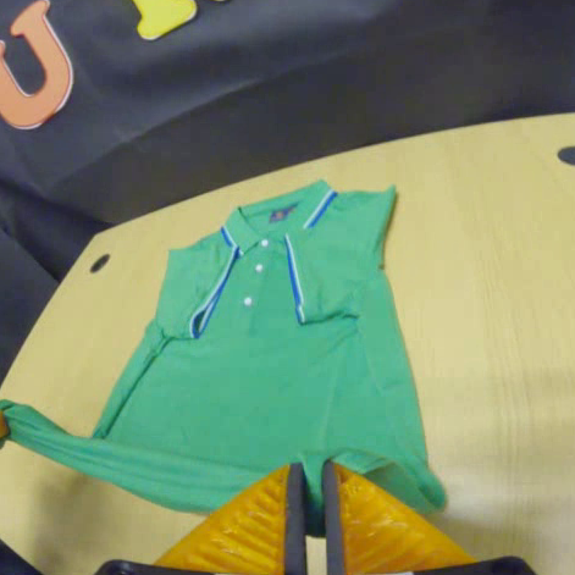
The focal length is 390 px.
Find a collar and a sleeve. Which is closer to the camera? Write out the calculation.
Collar: pixel (250, 226), depth ≈ 54.5 cm
Sleeve: pixel (337, 248), depth ≈ 42.6 cm
Depths: 42.6 < 54.5
Answer: sleeve
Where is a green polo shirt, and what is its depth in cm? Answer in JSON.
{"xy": [266, 385], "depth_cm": 34.0}
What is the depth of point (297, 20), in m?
0.415
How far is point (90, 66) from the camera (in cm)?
49.3
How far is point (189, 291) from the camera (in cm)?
48.2
